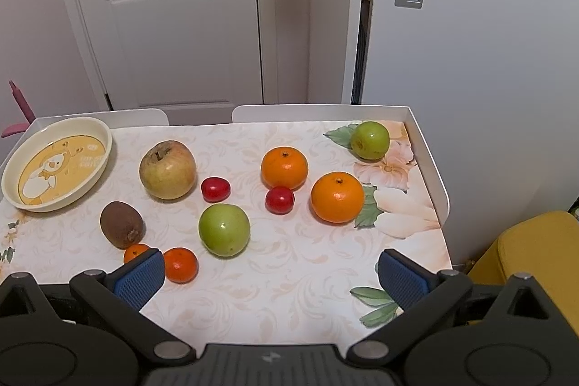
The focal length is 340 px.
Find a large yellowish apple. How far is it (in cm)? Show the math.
Location: (168, 170)
Edges: (155, 145), (181, 197)
Size in pixels = sqrt((181 - 155)^2 + (197 - 145)^2) = 58 px
Physical size ≈ 7.2 cm
Distance from the camera = focal length * physical size / size in pixels = 340 * 7.2 / 58 = 42.2 cm
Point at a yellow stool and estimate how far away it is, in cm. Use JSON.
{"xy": [547, 270], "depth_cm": 62.2}
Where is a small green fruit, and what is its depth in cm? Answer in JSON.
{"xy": [371, 139], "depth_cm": 43.3}
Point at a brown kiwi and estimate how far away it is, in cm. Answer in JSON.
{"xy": [121, 224], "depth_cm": 35.9}
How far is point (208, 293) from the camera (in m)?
0.332
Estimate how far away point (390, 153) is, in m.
0.469
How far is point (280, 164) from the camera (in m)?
0.407
